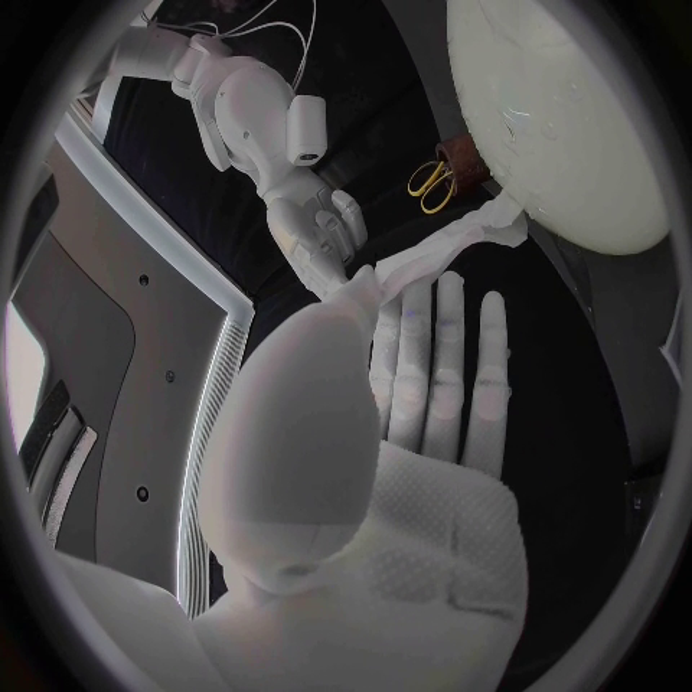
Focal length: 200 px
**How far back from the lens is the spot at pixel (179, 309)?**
110 centimetres

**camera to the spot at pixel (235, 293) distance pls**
157 centimetres

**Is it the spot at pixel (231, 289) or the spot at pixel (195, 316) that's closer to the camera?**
the spot at pixel (195, 316)

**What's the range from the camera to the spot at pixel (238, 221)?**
110 centimetres

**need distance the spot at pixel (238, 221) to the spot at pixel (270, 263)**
36 centimetres

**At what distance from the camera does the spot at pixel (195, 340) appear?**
119 centimetres

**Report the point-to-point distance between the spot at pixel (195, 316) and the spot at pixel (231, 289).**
41 centimetres

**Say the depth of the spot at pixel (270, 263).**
139 centimetres

